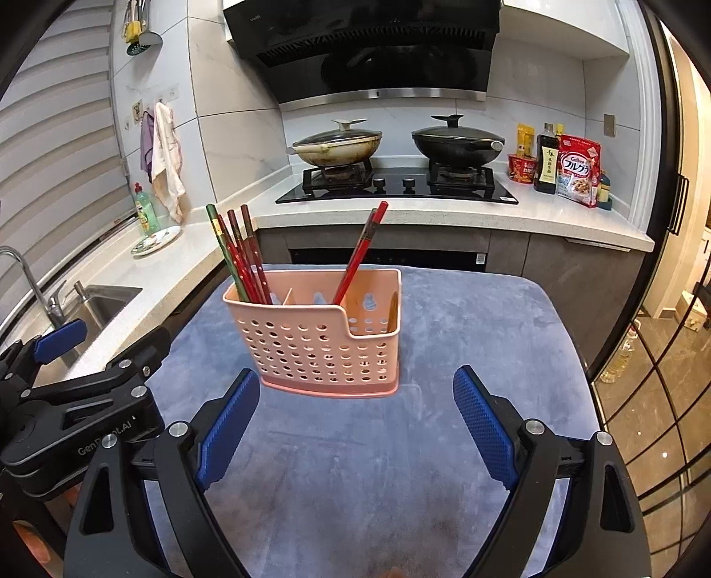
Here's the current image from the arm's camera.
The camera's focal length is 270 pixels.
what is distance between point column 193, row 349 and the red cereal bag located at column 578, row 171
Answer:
The straight-line distance between point column 193, row 349 and the red cereal bag located at column 578, row 171 is 48.7 inches.
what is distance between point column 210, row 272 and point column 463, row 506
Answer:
The straight-line distance between point column 210, row 272 and point column 463, row 506 is 26.3 inches.
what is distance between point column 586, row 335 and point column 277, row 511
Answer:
The straight-line distance between point column 586, row 335 and point column 277, row 511 is 44.2 inches.
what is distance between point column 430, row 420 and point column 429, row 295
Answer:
The straight-line distance between point column 430, row 420 and point column 429, row 295 is 9.5 inches.
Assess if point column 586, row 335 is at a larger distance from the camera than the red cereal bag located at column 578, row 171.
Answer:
yes
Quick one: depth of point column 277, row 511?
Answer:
The z-distance from the camera to point column 277, row 511 is 8.4 inches.
